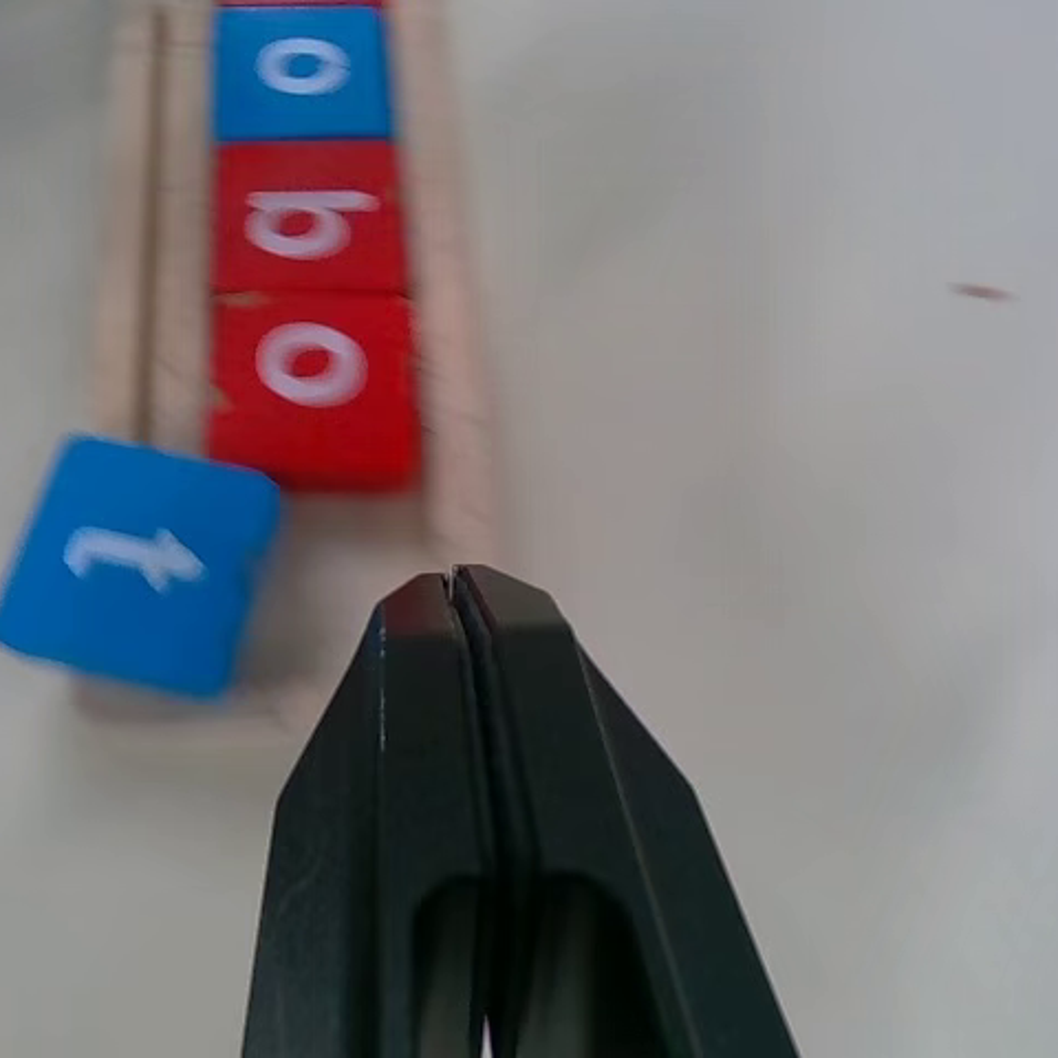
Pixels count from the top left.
- Let's figure out how wide the blue block at (128, 585) is. Measure in cm.
- 3.1cm
- For this image, determine the depth of the blue block at (128, 585). Measure in cm.
- 11.0cm
